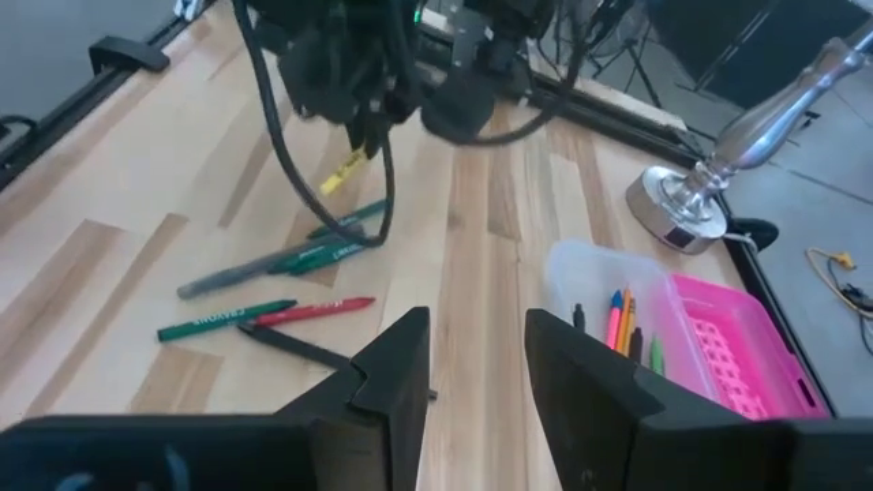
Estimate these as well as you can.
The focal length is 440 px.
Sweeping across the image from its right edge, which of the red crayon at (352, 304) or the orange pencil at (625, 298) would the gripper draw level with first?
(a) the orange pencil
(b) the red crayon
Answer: (a) the orange pencil
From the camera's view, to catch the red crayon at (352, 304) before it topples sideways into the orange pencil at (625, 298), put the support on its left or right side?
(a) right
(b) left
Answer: (a) right
